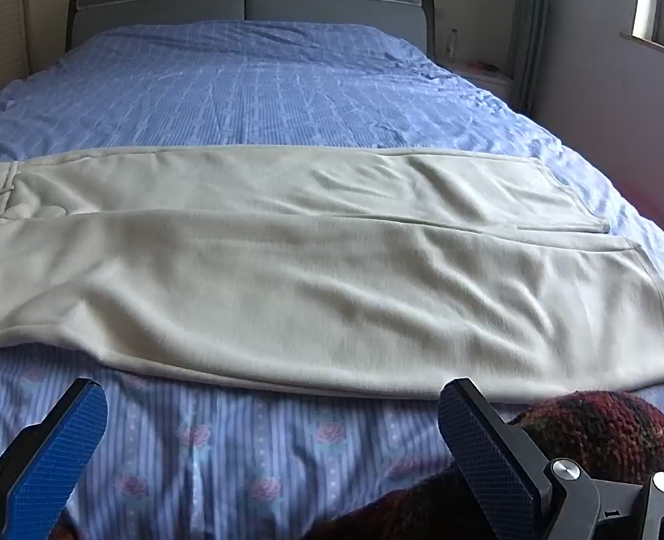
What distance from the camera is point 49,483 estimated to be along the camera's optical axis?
2.61 inches

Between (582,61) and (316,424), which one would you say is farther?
(582,61)

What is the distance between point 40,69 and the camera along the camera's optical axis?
181.5 centimetres

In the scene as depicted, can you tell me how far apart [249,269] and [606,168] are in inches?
70.03

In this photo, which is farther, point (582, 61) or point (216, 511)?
point (582, 61)

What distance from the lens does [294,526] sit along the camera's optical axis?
24.8 cm

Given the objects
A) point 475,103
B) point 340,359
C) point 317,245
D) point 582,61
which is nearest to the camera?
point 340,359

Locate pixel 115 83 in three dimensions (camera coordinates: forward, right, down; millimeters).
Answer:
(883, -547, -490)

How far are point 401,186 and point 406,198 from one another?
0.03m

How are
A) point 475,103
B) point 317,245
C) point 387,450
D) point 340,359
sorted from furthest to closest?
point 475,103 → point 317,245 → point 340,359 → point 387,450

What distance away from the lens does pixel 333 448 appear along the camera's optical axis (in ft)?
0.93

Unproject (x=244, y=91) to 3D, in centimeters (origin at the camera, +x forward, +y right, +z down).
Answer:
(83.0, -18.4, -39.1)

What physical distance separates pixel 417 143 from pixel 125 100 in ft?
2.00

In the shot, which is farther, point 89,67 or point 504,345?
point 89,67

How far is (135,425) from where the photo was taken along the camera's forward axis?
0.26 meters

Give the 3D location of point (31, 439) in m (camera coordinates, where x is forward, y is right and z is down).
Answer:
(0.068, -0.065, 0.039)

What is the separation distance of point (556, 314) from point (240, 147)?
0.46 m

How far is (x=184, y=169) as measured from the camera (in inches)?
19.90

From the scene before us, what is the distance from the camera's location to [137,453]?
251mm

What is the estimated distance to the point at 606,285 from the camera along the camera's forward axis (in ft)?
1.36

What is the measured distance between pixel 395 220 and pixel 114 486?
36.5 cm

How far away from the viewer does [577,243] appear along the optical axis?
1.529ft

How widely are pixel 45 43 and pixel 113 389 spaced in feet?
8.32
